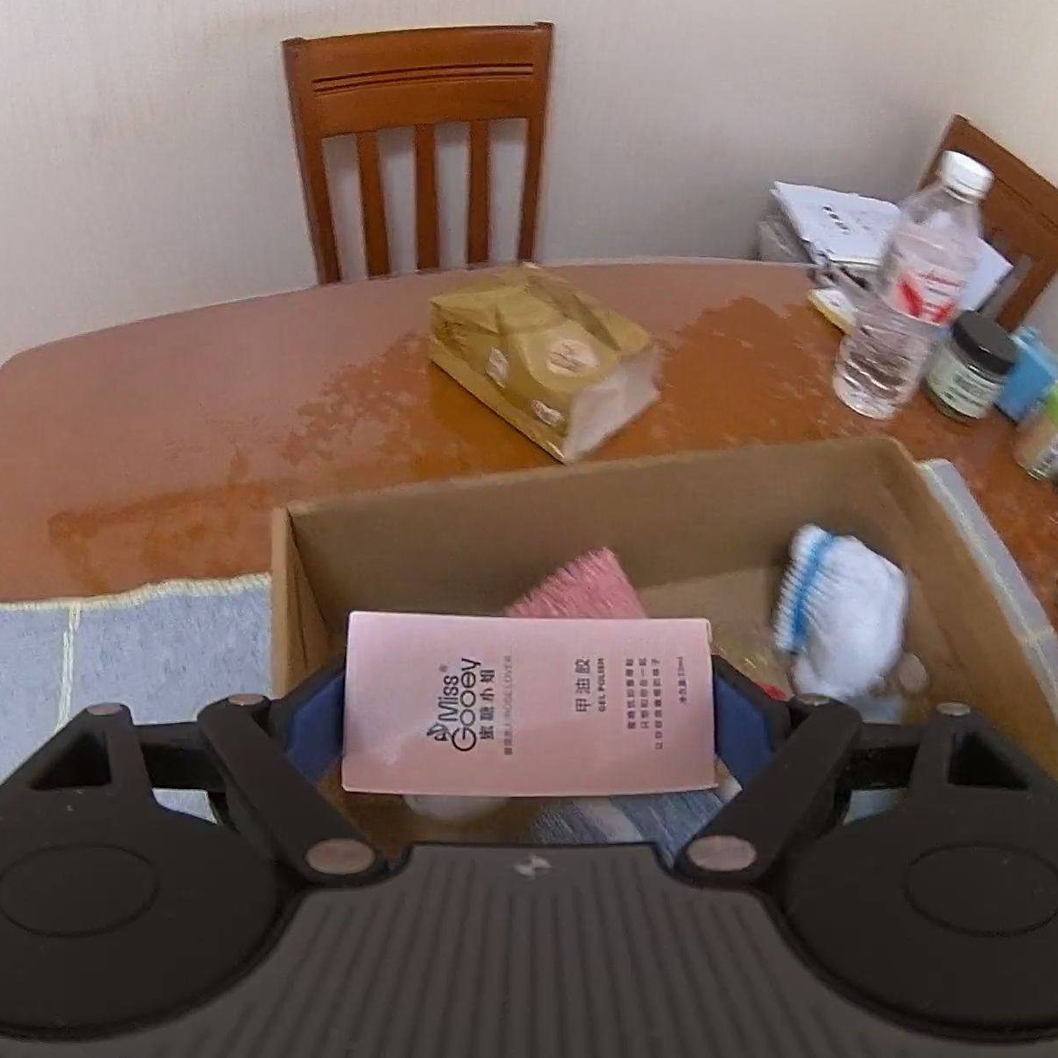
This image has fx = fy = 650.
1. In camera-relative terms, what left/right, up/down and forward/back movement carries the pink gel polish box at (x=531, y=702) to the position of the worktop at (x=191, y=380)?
Left 25.0 cm; up 13.3 cm; forward 30.2 cm.
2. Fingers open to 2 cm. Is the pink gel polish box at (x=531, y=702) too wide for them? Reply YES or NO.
YES.
